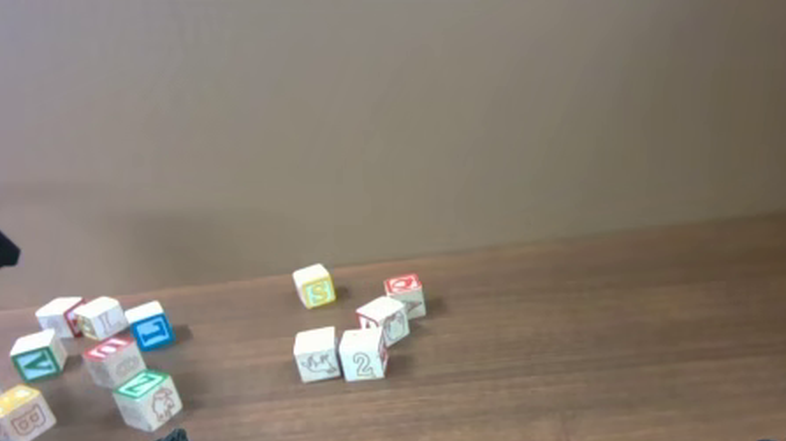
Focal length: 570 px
(1) If a scanner moves across this frame left to right, which of the neighbour cube at (20,417) or the pale cube at (148,399) gets scanned earlier?
Solution: The neighbour cube.
(2) If the photo is rotated 180 degrees, on which side of the pale cube at (148,399) does the neighbour cube at (20,417) appear, left or right?
Solution: Right.
